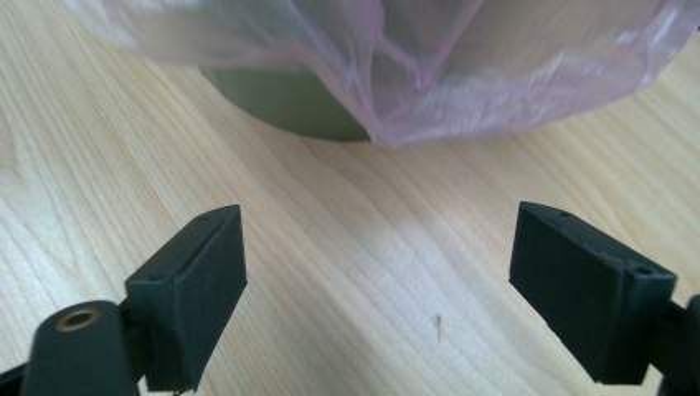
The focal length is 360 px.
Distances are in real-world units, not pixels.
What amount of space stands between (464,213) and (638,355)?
0.392ft

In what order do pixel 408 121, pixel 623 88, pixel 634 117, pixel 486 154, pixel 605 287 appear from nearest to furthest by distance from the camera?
1. pixel 605 287
2. pixel 408 121
3. pixel 623 88
4. pixel 486 154
5. pixel 634 117

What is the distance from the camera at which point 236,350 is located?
5.32 inches

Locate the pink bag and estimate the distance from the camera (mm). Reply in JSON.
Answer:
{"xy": [397, 58], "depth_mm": 99}

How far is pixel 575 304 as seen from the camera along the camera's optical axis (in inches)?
2.86

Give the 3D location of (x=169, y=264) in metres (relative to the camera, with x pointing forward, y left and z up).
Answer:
(0.065, 0.033, -0.012)

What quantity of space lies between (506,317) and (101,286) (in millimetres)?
169

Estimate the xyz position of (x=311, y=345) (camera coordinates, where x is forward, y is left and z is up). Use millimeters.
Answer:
(141, 15, -58)

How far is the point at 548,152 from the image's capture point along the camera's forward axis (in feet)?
0.70

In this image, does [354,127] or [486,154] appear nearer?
[354,127]

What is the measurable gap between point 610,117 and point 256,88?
0.23 m

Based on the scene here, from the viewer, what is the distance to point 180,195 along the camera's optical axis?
6.08 inches

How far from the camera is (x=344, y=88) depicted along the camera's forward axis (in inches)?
3.67

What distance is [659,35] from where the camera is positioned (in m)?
0.13

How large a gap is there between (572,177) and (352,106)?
6.70 inches

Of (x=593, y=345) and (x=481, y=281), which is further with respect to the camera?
(x=481, y=281)

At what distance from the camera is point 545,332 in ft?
0.54

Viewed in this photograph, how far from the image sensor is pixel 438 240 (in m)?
0.17
